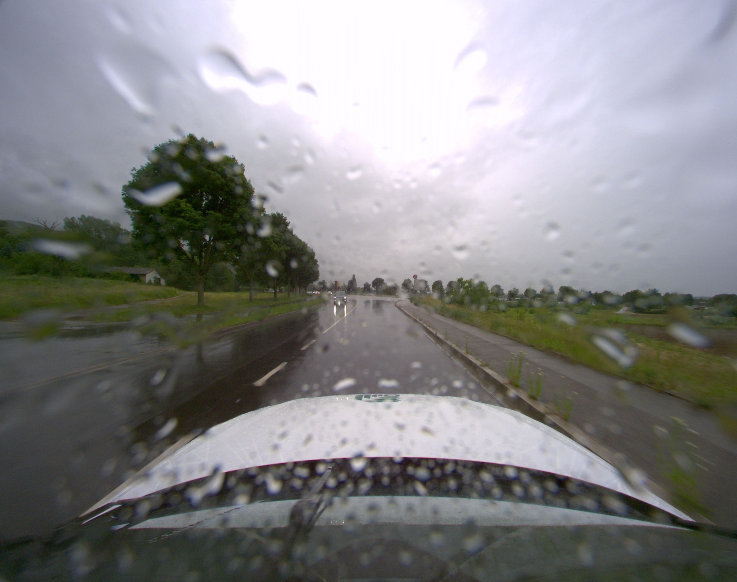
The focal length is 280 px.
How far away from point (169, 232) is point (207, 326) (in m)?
9.21

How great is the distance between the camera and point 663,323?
56671 mm

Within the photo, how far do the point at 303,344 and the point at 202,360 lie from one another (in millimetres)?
15798

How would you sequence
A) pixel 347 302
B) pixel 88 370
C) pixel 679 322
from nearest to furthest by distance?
pixel 88 370
pixel 347 302
pixel 679 322

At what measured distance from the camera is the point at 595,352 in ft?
18.3

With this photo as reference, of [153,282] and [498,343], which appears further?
[153,282]

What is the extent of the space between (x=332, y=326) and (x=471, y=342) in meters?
7.05

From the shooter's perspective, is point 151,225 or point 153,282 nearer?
point 151,225

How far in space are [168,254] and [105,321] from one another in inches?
334

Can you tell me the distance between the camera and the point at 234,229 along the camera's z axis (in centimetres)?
1834

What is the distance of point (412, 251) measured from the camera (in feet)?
128

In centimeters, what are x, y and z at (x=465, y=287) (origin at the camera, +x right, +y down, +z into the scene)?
(966, -22, 2894)

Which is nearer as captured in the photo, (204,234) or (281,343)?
(281,343)

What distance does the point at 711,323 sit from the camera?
60493 millimetres

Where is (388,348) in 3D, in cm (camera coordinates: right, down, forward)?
(41, 159, 746)

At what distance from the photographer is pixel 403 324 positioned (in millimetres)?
38953

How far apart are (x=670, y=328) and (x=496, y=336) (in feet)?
232

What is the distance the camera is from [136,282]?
68.6m

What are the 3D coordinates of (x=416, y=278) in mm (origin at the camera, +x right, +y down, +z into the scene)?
(6137, -1461, 39176)

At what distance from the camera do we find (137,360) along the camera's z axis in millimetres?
6462

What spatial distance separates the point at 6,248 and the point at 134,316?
115285 mm

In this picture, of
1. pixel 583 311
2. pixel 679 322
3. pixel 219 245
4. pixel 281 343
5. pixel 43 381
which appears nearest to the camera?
pixel 43 381

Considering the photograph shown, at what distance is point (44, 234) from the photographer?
165 ft
